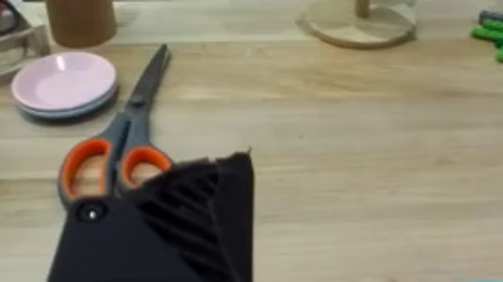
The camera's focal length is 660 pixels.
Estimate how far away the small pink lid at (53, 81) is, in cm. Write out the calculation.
Real size ≈ 7.9 cm
Edges: (11, 85), (114, 77)
Size in pixels = √((114 - 11)² + (85 - 77)²) = 103 px
Depth = focal length · real size / size in pixels = 660 · 7.9 / 103 = 50.6 cm
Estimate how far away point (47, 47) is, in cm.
56.6
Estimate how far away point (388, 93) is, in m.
0.52
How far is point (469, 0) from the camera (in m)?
0.65
